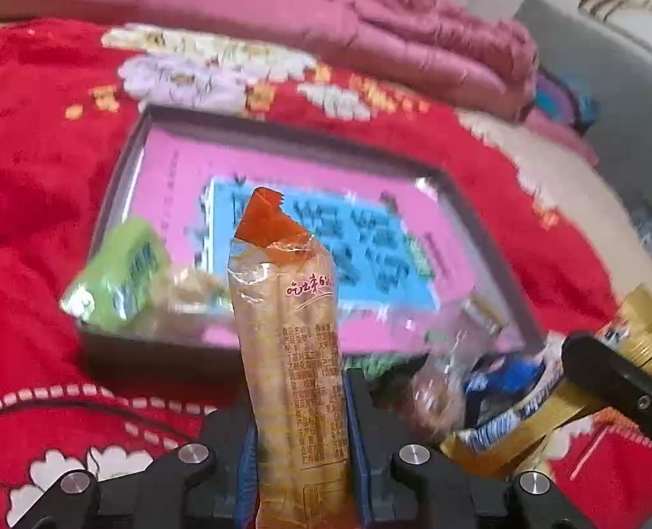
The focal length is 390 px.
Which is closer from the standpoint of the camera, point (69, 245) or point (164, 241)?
point (69, 245)

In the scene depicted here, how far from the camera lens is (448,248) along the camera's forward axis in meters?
0.346

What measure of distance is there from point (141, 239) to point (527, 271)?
361 mm

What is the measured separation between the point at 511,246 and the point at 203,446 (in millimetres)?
382

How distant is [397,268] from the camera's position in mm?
300

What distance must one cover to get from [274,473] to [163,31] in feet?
1.895

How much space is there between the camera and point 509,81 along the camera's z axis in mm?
956

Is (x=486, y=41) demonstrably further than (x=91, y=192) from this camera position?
Yes

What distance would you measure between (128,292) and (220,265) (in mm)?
79

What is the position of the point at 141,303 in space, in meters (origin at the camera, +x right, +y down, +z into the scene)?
(-0.084, 0.017, 0.165)

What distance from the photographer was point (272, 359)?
0.093 meters

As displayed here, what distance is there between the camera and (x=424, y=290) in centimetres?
29.4

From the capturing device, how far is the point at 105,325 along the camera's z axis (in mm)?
147

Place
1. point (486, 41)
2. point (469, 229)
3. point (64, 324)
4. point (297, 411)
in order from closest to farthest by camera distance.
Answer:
1. point (297, 411)
2. point (64, 324)
3. point (469, 229)
4. point (486, 41)

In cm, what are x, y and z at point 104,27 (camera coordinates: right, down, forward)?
(-31.0, -34.4, 42.2)

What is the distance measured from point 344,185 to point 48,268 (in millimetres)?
254

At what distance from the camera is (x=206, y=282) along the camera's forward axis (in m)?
0.189

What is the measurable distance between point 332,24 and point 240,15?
18.0 centimetres

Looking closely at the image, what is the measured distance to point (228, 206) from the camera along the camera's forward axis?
0.277 m

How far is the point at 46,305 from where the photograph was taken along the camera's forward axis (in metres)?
0.168

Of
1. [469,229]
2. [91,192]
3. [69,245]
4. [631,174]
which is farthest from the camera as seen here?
[631,174]

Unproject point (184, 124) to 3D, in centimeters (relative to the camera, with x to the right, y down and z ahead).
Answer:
(-12.0, -12.1, 30.8)

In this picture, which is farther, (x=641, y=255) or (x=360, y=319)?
(x=641, y=255)
